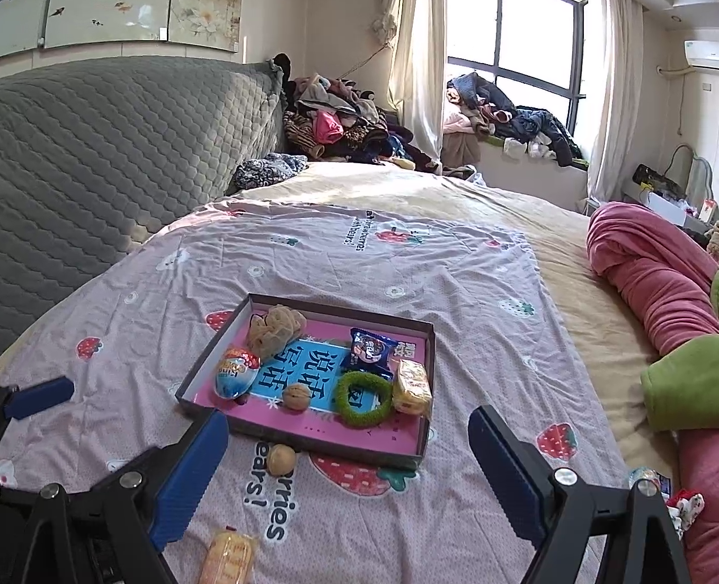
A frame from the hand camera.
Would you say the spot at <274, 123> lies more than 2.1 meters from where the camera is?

nope

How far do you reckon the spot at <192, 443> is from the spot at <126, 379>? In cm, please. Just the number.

41.1

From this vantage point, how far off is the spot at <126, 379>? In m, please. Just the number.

0.370

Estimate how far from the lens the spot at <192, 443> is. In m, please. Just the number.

0.083

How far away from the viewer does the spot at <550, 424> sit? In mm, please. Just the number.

360

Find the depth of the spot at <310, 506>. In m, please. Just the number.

0.271

